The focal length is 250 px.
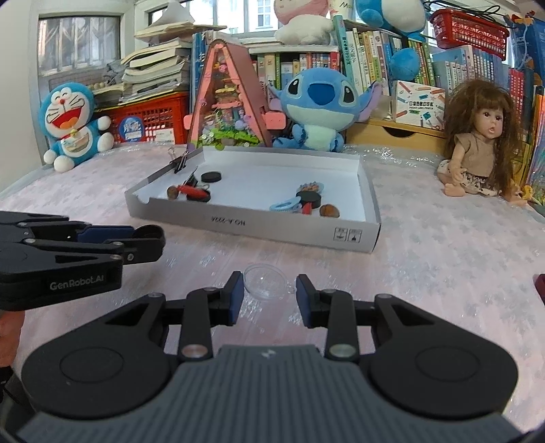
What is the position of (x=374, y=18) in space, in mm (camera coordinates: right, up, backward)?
(238, 446, -404)

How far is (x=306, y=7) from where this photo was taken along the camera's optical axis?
474 mm

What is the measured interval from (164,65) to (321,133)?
420 mm

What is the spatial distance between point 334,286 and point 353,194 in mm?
189

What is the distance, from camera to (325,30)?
0.473 metres

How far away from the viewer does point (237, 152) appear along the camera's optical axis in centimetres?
46.3

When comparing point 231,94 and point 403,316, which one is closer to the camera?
point 403,316

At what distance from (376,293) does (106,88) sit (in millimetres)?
762

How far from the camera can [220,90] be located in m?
0.455

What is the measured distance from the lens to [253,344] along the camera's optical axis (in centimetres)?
16.1

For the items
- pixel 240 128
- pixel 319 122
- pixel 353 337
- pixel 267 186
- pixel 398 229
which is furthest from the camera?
pixel 240 128

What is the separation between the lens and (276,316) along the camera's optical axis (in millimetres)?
181

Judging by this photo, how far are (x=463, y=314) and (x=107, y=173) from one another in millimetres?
613

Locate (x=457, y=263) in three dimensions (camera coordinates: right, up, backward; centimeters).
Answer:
(20.6, -5.1, -21.8)

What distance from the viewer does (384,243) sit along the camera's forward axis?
256 mm

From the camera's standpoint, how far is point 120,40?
667 millimetres

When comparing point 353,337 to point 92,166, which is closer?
point 353,337

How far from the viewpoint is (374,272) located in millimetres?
219

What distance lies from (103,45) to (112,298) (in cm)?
94.3

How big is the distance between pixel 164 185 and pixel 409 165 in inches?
18.48

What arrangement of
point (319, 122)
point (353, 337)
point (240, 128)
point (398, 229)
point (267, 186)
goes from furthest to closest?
point (240, 128), point (319, 122), point (267, 186), point (398, 229), point (353, 337)

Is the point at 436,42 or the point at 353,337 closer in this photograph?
the point at 353,337

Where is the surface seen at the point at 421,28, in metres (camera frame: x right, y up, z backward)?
(0.389, 0.481, -0.424)
